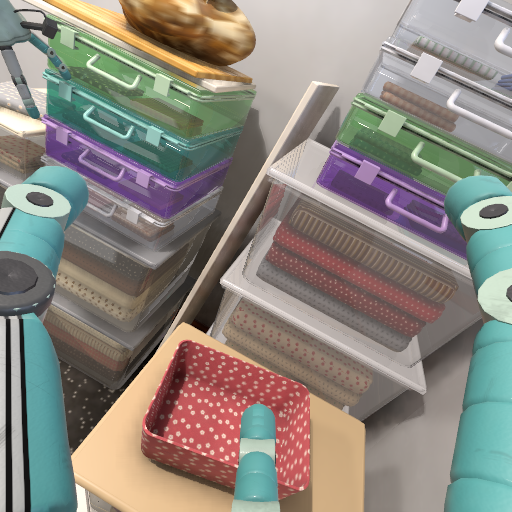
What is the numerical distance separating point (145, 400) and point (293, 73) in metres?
0.930

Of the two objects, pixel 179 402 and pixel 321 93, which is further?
pixel 321 93

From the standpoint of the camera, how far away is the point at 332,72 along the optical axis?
92.2 cm

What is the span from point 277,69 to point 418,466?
42.66 inches

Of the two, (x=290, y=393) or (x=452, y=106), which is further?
(x=290, y=393)

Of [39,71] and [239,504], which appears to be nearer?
[239,504]

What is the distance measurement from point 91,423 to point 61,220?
1.240 metres

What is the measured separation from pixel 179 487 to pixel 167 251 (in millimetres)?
541

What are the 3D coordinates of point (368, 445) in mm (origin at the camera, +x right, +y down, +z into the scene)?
(326, 549, 939)

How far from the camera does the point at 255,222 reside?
1203 mm

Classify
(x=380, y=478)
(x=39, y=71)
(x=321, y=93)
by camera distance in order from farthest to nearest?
(x=39, y=71), (x=380, y=478), (x=321, y=93)

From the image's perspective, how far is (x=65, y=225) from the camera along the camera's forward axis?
97mm

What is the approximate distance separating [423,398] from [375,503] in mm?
275

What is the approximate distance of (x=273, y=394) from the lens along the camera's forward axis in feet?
2.058

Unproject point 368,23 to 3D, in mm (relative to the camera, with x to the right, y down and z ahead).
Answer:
(295, -610, 850)

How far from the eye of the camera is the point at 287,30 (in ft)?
2.989

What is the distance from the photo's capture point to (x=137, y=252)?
82.3cm

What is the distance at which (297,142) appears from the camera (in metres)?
0.788

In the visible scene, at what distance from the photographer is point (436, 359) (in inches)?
33.08

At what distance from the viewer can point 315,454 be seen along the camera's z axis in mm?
609

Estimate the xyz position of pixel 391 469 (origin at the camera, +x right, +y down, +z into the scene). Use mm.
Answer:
(329, 519, 788)

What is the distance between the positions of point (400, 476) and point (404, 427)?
0.377ft

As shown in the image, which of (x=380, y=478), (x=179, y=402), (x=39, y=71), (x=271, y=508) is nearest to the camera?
(x=271, y=508)
